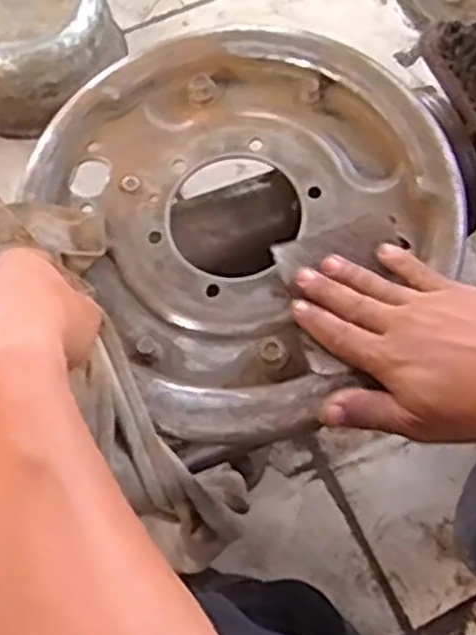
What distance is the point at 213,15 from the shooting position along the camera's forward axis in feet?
3.456

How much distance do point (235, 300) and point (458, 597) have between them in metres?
0.440

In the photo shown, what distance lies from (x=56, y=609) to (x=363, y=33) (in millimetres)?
882

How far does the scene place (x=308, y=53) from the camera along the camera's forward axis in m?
0.564

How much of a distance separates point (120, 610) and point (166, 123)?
14.00 inches

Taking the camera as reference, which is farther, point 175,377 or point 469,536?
point 469,536

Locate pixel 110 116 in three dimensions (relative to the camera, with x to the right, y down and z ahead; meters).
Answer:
(-0.093, -0.147, 0.573)

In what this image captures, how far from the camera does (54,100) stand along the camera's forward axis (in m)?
0.936

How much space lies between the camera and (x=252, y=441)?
48.9cm

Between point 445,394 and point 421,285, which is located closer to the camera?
point 445,394

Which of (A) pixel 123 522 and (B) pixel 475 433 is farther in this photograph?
(B) pixel 475 433

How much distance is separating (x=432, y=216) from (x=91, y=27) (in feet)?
1.846

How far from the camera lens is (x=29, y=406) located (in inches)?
14.46

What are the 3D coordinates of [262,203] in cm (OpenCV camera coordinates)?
(1.8, -8.3, 57.5)

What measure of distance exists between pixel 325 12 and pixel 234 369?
0.692m

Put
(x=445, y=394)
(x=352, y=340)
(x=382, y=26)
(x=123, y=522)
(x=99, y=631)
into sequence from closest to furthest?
(x=99, y=631) → (x=123, y=522) → (x=445, y=394) → (x=352, y=340) → (x=382, y=26)

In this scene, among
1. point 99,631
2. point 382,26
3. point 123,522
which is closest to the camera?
point 99,631

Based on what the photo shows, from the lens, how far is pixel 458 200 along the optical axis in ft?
1.696

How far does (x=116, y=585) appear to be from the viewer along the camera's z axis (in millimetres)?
330

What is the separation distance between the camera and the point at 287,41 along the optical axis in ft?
1.864

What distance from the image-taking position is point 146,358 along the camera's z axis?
1.704 ft

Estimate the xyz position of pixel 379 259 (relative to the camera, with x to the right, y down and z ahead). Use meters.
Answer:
(0.092, -0.038, 0.510)

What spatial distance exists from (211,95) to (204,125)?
0.083ft
